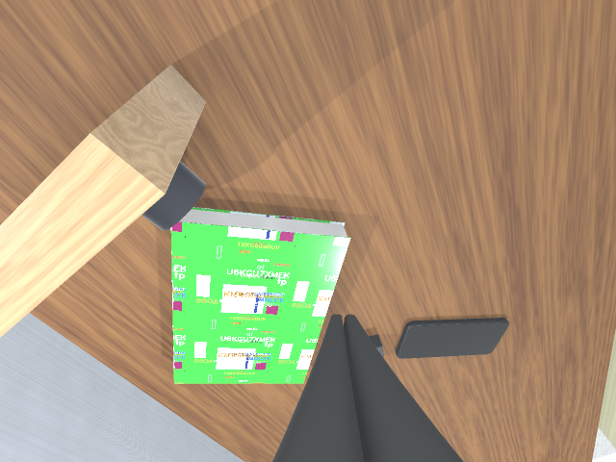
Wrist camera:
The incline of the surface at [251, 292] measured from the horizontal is 0°.
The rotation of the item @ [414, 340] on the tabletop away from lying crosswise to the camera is 6°.
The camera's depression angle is 55°.
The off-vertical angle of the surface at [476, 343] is 90°.
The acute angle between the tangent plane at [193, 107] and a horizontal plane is 90°.
